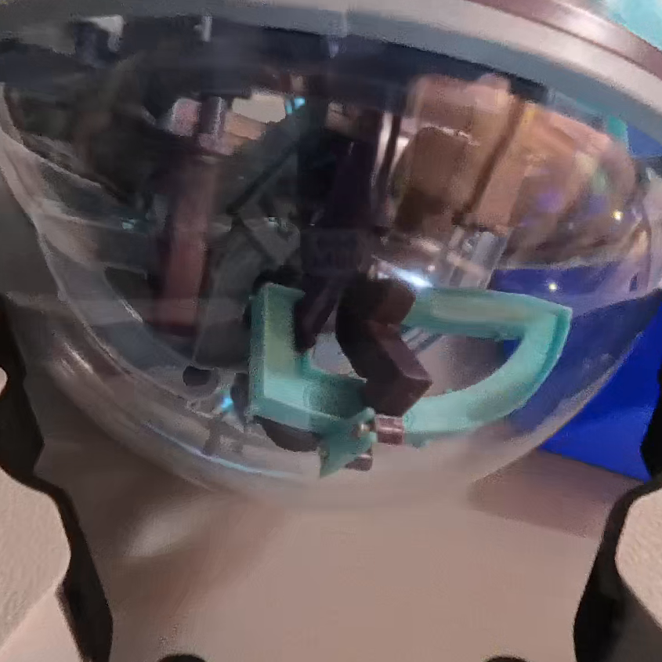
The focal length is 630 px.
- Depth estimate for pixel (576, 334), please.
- Depth: 4.3 in.
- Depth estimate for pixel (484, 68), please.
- Depth: 3.1 in.
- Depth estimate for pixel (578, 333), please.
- Depth: 4.3 in.
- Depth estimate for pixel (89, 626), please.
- Depth: 3.0 in.
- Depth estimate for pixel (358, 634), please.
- Depth: 8.1 in.
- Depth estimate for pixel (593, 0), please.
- Depth: 3.7 in.
